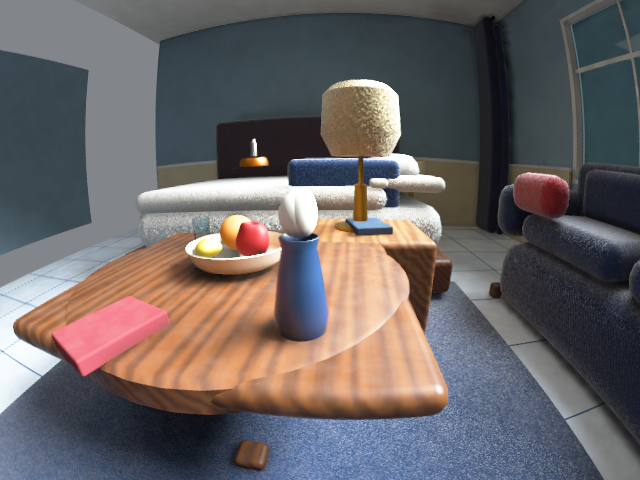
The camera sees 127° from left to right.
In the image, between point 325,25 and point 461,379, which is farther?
point 325,25

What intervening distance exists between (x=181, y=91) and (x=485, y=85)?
4457mm

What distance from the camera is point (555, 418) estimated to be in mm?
672

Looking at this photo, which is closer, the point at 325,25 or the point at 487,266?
the point at 487,266

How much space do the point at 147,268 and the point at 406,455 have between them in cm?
101.1

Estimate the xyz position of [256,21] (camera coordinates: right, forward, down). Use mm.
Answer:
(-947, 3388, -3258)

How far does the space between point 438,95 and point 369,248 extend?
3577 millimetres

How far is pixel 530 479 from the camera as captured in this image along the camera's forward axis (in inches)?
19.00

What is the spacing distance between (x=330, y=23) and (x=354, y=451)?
458.6 centimetres

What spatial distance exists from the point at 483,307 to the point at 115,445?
2.008 meters

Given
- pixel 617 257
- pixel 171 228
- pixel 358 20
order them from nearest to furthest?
pixel 617 257 < pixel 171 228 < pixel 358 20

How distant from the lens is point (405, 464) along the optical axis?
65.9 cm

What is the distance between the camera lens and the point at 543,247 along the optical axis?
1.279 meters

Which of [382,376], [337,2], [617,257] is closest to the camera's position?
[382,376]

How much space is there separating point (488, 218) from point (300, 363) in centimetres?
384.6

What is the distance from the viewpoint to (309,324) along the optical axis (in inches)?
18.41

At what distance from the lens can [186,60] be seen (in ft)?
11.776

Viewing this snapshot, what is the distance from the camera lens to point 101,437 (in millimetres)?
636

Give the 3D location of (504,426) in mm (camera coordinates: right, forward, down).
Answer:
(646, 719, 653)

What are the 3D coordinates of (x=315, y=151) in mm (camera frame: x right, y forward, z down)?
(-53, 3315, -1046)

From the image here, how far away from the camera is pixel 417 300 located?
1.135 m

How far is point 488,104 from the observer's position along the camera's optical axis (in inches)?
123.40

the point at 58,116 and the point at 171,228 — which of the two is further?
the point at 58,116
